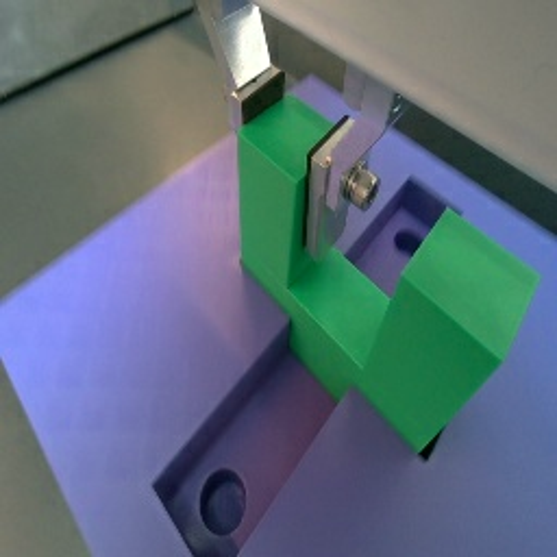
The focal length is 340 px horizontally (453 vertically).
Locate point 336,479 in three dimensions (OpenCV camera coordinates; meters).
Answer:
(0.023, 0.056, 0.124)

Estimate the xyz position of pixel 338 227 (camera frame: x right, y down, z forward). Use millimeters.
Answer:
(27, -15, 138)

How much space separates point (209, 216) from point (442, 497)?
142mm

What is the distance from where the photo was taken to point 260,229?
0.142m

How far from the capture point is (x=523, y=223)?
0.624 feet

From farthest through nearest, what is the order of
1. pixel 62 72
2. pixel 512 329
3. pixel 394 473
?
pixel 62 72 → pixel 394 473 → pixel 512 329

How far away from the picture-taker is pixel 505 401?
0.140 metres

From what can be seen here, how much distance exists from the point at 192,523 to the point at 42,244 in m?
0.192

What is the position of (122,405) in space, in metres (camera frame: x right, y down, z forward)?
(-0.059, 0.038, 0.134)

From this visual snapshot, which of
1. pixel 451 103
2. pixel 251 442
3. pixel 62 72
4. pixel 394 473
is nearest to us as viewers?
pixel 451 103

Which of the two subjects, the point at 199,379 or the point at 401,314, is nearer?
the point at 401,314

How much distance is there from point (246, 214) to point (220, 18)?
0.181 ft

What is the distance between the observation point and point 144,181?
0.898ft

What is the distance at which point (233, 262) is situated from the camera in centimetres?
17.0

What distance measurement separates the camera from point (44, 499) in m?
0.165

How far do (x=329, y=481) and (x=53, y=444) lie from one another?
10.3 centimetres

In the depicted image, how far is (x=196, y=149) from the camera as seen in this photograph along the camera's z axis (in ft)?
0.966

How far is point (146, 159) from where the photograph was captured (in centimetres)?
28.6

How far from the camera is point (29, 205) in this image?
0.257m

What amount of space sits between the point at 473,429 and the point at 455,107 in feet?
0.357

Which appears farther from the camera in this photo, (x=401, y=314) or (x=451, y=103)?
(x=401, y=314)

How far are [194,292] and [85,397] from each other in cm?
5.5

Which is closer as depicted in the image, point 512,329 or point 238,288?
point 512,329
